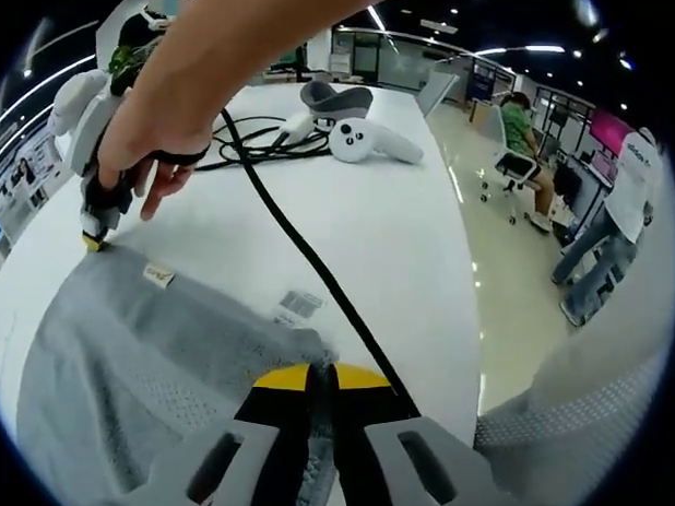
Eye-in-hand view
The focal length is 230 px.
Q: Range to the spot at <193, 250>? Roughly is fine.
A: 180 mm
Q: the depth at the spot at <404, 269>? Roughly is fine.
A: 179 mm
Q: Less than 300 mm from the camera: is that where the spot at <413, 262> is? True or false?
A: True
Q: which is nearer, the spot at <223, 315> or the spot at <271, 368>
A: The spot at <271, 368>
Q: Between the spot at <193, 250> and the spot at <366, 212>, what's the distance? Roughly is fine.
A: 168 mm
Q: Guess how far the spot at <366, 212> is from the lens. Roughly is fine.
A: 225 mm
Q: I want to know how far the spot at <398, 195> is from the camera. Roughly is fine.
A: 251 mm
